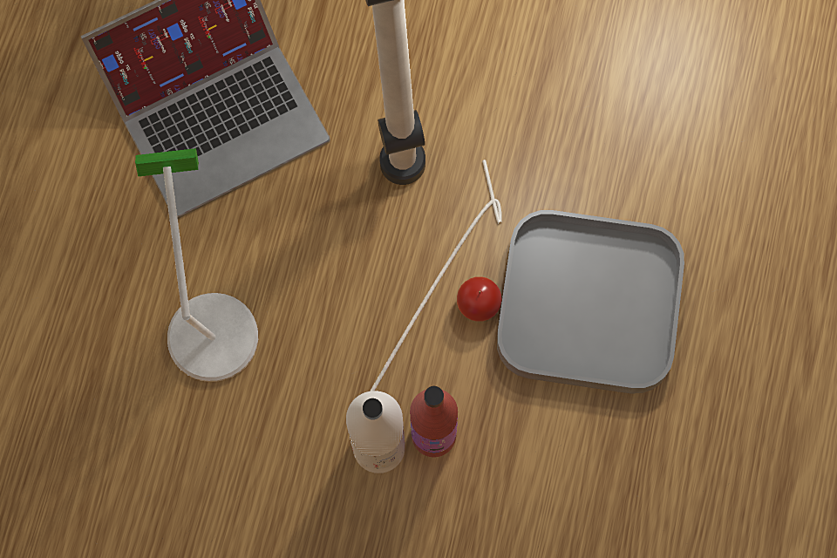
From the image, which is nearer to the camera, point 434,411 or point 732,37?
point 434,411

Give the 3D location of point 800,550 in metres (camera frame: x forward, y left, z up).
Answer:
(2.701, -0.631, -0.448)

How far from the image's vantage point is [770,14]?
298.2 centimetres

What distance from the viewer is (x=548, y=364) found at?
9.161 ft

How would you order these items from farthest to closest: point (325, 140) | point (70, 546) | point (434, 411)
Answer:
1. point (325, 140)
2. point (70, 546)
3. point (434, 411)

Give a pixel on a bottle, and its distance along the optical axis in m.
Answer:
(433, 422), 2.546 m

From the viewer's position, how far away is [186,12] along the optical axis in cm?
284.4

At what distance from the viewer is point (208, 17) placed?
2.87 metres

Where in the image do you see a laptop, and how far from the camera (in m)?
(206, 92), 2.934 m

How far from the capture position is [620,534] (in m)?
2.71

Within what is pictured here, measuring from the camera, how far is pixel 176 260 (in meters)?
2.44

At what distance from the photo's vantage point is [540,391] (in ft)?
9.13

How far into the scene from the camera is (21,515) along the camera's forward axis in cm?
272.9

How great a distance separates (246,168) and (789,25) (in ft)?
3.34

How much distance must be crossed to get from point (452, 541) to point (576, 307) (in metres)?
0.46

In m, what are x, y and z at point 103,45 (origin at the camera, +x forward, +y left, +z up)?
(2.815, 0.542, 0.401)

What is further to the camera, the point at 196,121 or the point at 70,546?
the point at 196,121

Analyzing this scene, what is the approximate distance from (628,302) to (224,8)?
2.862 feet

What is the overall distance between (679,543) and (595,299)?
1.437 ft
